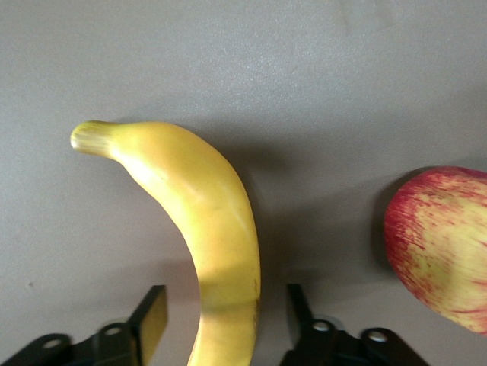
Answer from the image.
The three-part move needed to put the fingertips on the banana near (206,205) is 0.3 inches left, 2.2 inches up and 1.0 inches back.
The lateral shift required before the jaws line up with the apple near (446,244) is 3.5 inches right.
In the camera picture, the jaws need to travel toward the apple near (446,244) by going up.
